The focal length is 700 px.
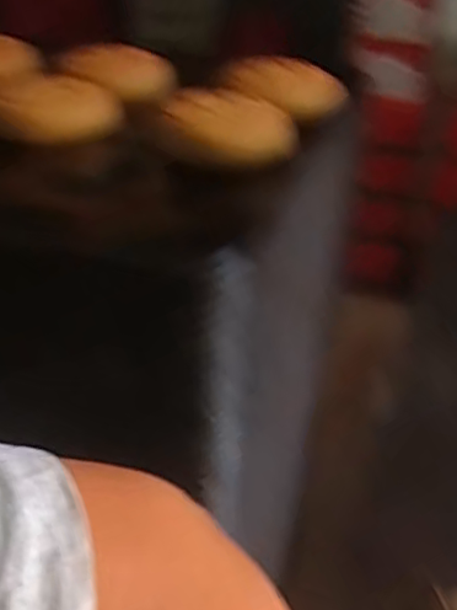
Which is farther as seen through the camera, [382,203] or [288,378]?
[382,203]

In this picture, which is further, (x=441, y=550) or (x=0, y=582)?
(x=441, y=550)

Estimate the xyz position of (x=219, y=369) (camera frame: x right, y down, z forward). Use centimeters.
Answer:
(-0.5, 3.4, 36.6)

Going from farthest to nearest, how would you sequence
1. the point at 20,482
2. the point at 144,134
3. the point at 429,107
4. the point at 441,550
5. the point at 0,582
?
the point at 429,107 > the point at 441,550 > the point at 144,134 > the point at 20,482 > the point at 0,582

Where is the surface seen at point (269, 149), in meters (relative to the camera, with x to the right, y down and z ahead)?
(0.030, -0.113, 0.512)

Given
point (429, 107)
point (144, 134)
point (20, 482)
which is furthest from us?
point (429, 107)

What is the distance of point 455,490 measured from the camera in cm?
91.7

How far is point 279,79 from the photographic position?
60.0cm

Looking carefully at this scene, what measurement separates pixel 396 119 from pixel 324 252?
5.375 ft

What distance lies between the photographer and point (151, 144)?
1.756 ft

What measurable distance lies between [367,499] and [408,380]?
0.841ft

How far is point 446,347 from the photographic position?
113.3 centimetres

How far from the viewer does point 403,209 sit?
2.295 metres

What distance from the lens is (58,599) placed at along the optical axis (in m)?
0.169

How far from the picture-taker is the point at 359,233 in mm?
2305

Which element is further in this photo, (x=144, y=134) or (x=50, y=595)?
(x=144, y=134)

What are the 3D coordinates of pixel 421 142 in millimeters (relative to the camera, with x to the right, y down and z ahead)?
(575, -483, 2093)

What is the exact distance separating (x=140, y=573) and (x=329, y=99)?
505mm

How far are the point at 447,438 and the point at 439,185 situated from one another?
1479mm

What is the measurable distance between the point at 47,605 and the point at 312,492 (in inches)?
30.37

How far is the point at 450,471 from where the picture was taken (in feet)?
3.053

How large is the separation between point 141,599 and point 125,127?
0.434 metres

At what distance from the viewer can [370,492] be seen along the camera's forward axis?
922 mm
